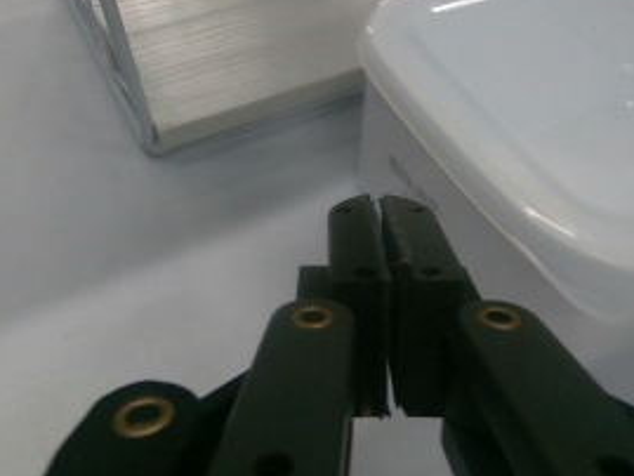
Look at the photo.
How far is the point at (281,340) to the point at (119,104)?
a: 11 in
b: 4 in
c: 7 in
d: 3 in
c
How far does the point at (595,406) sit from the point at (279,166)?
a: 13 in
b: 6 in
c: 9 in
b
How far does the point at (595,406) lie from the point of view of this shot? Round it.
2 in
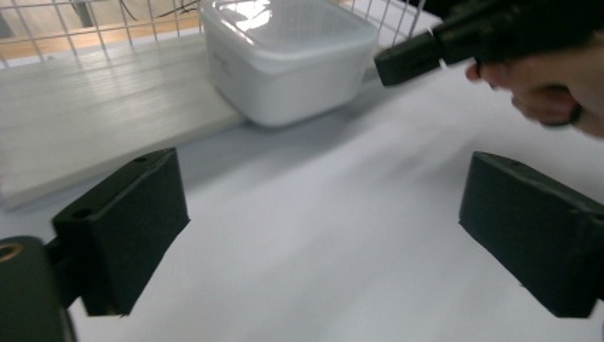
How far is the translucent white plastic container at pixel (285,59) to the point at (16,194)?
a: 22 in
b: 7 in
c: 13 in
b
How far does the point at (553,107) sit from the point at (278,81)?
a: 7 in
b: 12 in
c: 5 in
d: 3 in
a
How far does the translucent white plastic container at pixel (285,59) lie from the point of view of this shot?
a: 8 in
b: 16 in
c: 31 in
a
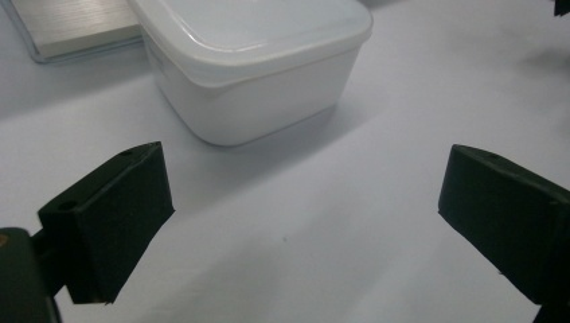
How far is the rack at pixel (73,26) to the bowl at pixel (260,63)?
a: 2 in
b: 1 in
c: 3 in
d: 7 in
d
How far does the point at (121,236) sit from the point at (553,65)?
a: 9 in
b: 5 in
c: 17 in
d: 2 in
c
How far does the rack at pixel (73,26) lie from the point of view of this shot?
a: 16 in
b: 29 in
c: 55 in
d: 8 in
d
